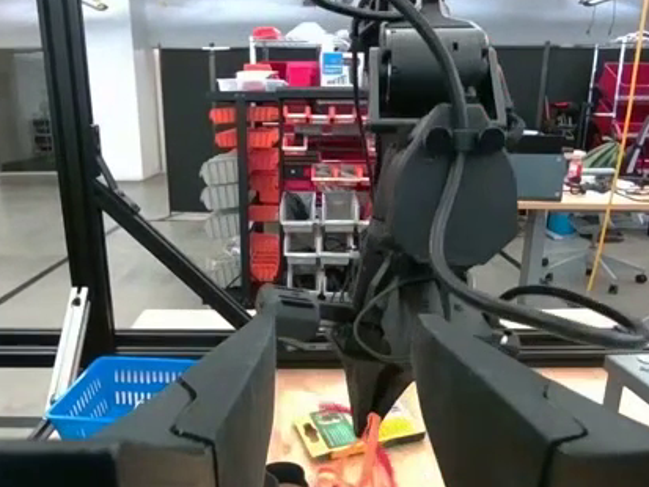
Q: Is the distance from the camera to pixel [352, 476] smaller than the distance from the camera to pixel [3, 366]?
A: yes
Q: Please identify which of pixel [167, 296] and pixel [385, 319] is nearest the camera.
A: pixel [385, 319]
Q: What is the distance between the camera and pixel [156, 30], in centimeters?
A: about 484.7 cm
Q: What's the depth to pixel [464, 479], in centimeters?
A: about 8.2 cm
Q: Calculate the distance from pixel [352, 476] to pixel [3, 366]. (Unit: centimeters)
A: about 47.0 cm
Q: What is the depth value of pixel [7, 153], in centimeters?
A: about 498.0 cm
